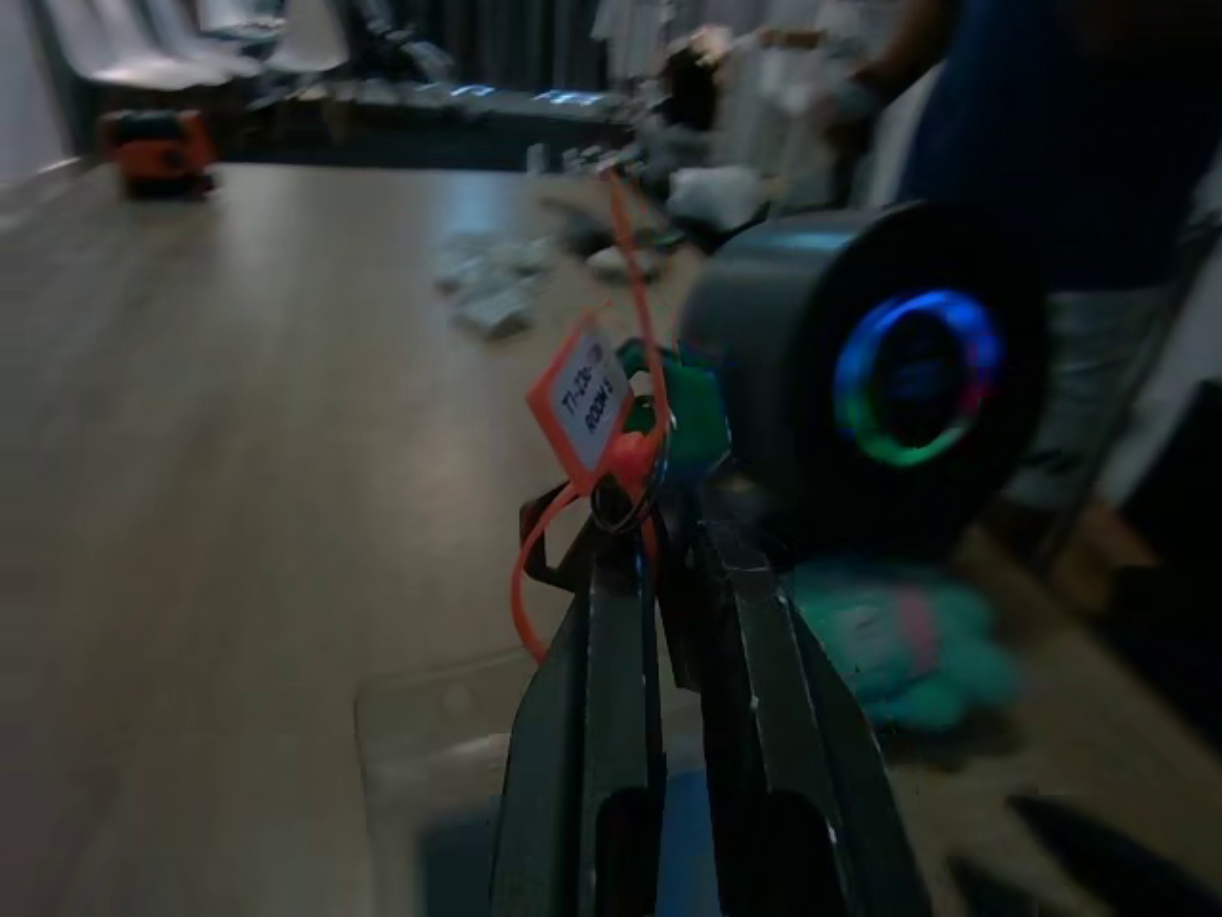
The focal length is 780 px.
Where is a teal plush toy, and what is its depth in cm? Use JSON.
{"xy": [902, 631], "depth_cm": 31.2}
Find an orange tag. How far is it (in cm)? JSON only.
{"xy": [579, 400], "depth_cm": 10.1}
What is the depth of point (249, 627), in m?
0.335
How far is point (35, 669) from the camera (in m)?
0.308
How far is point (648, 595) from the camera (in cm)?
9.0
